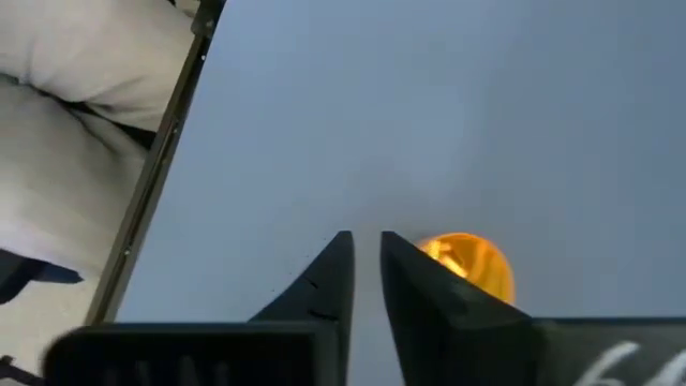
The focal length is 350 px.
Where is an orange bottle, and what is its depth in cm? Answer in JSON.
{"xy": [470, 264], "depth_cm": 19.8}
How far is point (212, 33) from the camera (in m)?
0.233
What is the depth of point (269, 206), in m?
0.217
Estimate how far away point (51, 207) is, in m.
0.473
